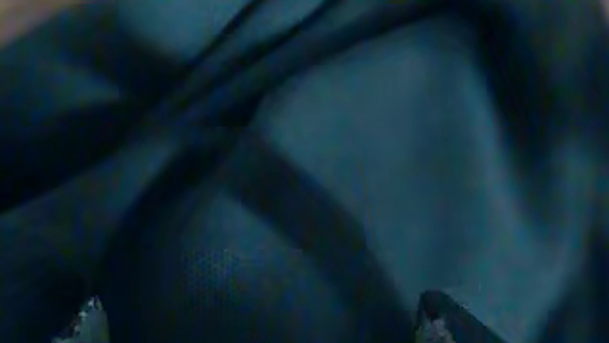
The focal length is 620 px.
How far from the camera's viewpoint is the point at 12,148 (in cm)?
10.8

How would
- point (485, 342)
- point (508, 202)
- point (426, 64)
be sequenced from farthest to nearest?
point (508, 202), point (426, 64), point (485, 342)

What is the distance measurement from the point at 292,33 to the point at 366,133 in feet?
0.103

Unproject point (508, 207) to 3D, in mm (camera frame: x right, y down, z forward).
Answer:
(60, 10, 193)

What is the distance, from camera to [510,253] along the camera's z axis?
0.195 meters

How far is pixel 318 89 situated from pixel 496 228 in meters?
0.075

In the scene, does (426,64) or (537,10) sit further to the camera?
(537,10)

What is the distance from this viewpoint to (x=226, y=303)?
0.434 ft

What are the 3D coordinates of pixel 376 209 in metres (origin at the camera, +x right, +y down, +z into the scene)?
(0.018, 0.009, 0.161)

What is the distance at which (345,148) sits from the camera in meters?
0.155

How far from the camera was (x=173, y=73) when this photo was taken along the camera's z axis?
0.129 m

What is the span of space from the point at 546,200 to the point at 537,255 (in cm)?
1.8

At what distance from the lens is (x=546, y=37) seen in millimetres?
201

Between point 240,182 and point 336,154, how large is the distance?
0.028 meters

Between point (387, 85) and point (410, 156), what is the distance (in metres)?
0.020

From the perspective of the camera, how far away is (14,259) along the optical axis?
106 millimetres

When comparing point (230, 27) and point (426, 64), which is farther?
point (426, 64)

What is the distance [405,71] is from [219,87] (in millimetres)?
55

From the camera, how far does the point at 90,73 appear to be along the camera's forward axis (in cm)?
11.7

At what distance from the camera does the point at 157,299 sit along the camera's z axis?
0.406 feet

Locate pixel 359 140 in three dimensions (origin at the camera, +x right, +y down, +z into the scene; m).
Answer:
(0.013, -0.008, 0.158)

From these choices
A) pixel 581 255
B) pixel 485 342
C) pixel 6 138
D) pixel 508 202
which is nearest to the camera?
pixel 485 342
